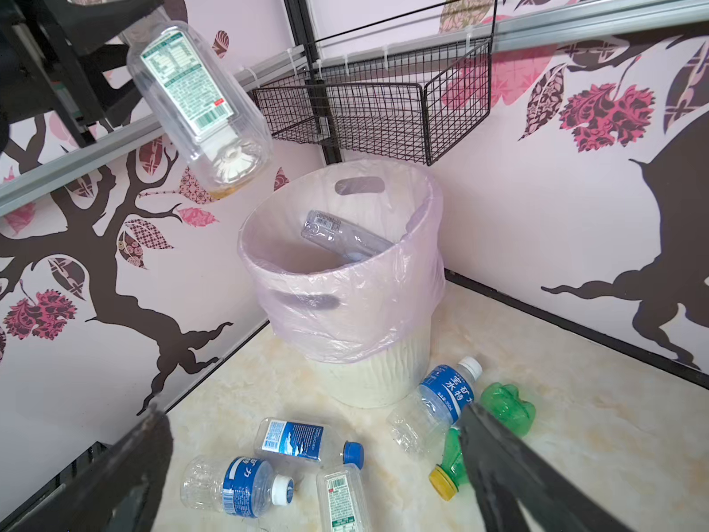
1. Check which of the spot at <426, 312> and the spot at <220, 25> is farther from the camera.
the spot at <220, 25>
2. Which one is deeper in the image, the spot at <491, 222> or the spot at <120, 262>?
the spot at <491, 222>
3. Between the spot at <529, 440> and the spot at <491, 222>, what's the distance? In inches, please.
12.8 inches
